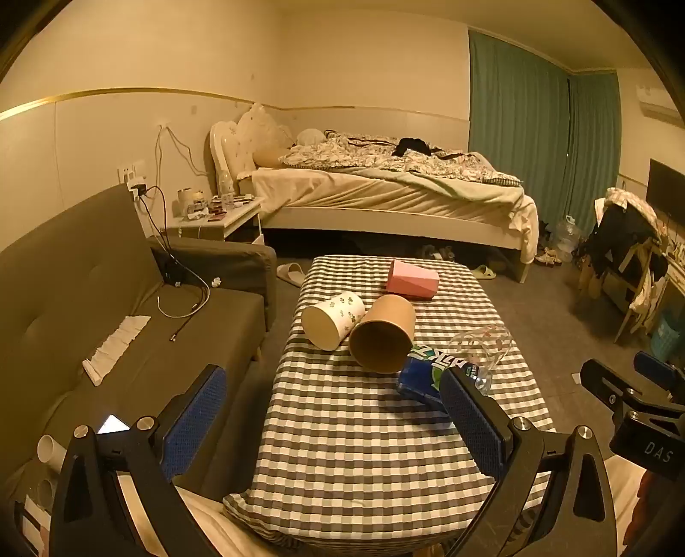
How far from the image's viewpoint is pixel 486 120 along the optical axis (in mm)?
2146

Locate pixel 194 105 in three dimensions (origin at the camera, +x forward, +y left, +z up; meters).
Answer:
(1.069, 0.794, 1.079)

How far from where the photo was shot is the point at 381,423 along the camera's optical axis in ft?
0.936

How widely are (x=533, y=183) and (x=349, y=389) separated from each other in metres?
3.570

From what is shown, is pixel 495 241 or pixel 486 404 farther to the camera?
pixel 495 241

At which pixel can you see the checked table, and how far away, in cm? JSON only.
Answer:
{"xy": [364, 449], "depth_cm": 25.7}

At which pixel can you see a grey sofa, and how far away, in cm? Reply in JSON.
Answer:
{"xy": [107, 309], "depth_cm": 64.1}

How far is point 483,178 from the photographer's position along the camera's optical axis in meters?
1.306

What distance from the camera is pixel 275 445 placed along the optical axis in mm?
258

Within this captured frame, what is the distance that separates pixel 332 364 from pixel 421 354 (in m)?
0.131

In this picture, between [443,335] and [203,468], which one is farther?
[203,468]

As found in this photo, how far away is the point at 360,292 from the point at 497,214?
1.348m

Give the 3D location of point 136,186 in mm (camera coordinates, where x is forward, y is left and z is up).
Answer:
(797, 809, 441)

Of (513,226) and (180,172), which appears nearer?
(180,172)

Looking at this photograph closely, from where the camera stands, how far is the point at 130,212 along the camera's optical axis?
2.448ft

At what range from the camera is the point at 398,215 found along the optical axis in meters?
1.446

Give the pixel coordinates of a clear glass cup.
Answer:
(481, 345)

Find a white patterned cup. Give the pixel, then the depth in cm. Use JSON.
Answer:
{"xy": [333, 319], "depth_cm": 35.3}

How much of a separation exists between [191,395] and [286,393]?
259 mm

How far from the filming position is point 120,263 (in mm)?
707

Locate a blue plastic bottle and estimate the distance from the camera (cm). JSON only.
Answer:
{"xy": [422, 377], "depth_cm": 27.9}

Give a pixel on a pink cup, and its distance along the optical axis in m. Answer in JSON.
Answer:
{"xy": [413, 279], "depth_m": 0.479}

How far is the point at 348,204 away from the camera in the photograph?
1469 mm
